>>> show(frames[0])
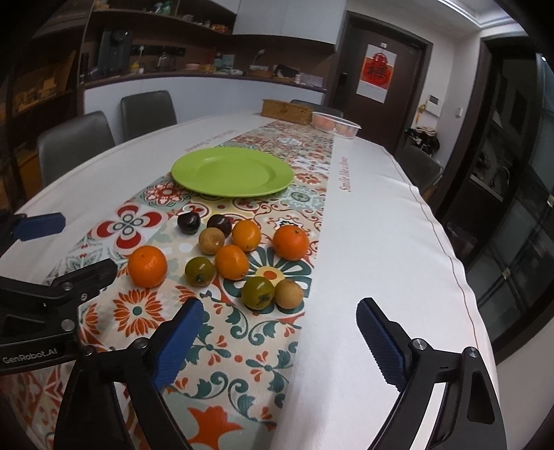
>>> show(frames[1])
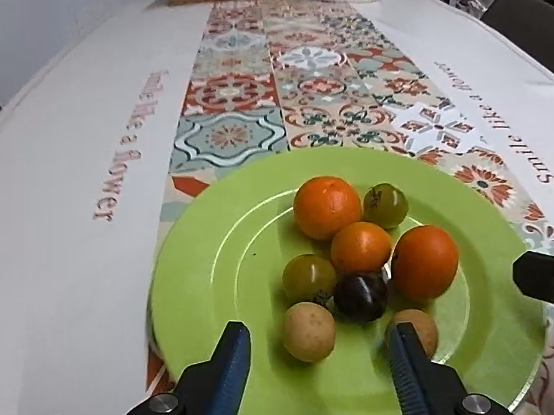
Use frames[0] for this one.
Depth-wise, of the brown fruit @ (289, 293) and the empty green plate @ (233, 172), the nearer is the brown fruit.
